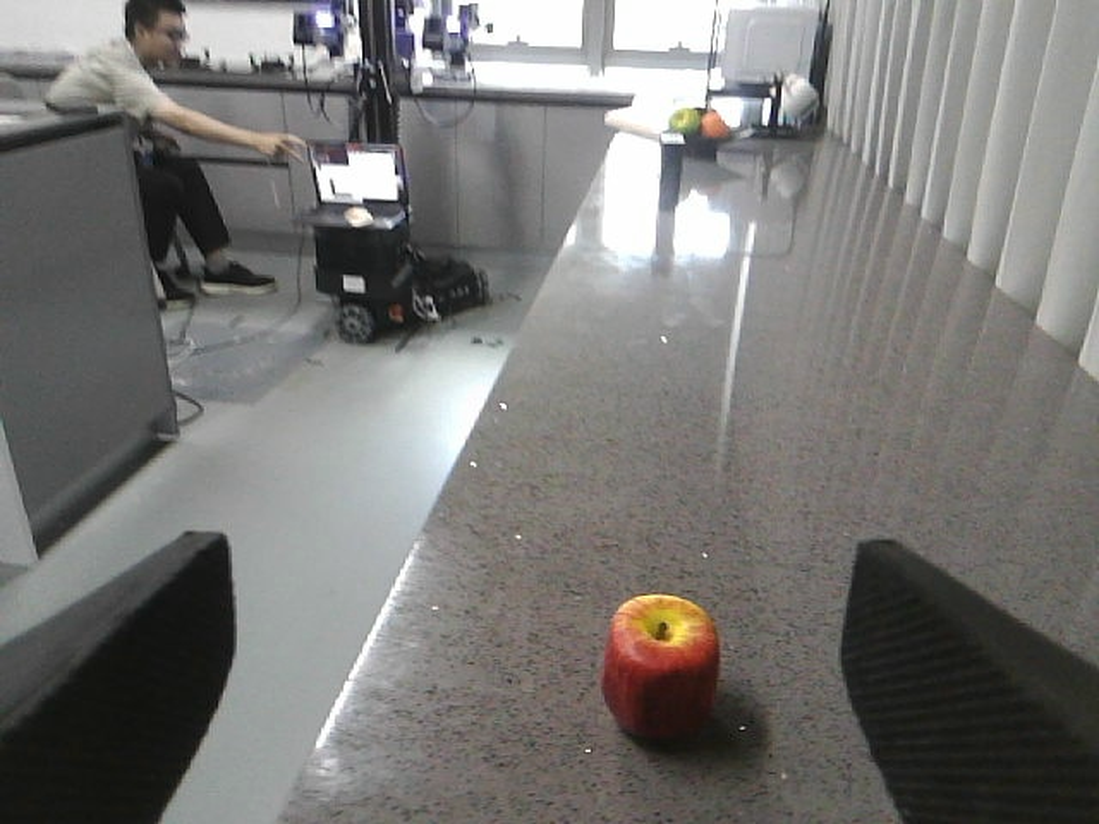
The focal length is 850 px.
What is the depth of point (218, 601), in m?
0.115
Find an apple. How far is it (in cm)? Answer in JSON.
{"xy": [661, 660], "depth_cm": 44.3}
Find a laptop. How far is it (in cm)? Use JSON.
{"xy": [361, 179], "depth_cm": 315.5}
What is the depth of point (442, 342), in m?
3.254
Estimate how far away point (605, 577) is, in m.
0.603
